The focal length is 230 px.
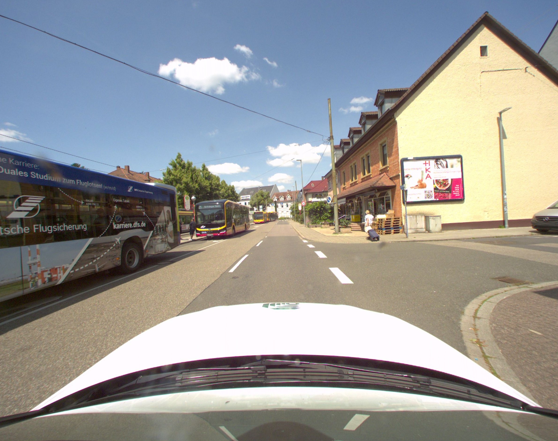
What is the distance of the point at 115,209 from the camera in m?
6.36

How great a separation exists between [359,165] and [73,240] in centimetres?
2096

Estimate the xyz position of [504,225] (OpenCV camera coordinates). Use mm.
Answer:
(13917, 303, 14112)

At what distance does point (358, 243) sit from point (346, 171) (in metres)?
15.2

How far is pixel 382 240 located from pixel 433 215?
4.69m

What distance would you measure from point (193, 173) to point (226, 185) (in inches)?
1138

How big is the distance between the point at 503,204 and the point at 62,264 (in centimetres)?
2089

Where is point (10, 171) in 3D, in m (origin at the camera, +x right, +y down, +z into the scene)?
(-4.73, -0.86, 3.93)

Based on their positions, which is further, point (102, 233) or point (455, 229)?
point (455, 229)

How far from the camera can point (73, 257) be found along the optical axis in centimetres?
499

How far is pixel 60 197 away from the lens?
23.2 ft

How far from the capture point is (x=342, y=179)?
27.4 m

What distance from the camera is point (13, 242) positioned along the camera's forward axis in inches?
157

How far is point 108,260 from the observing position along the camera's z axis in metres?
5.98

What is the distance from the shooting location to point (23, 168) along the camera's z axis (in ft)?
13.6

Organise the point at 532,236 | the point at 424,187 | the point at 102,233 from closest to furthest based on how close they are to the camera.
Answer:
the point at 102,233
the point at 532,236
the point at 424,187

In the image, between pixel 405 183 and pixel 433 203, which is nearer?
pixel 405 183

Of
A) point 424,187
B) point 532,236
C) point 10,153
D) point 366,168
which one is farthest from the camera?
point 366,168

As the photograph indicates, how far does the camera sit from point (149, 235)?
7898mm

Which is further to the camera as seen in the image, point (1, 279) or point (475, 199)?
point (475, 199)

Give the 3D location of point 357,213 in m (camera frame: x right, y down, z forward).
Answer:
(7.22, -0.65, 21.01)

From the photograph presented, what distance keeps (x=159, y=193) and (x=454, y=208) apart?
16486 millimetres

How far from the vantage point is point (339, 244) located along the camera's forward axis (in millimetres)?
11814
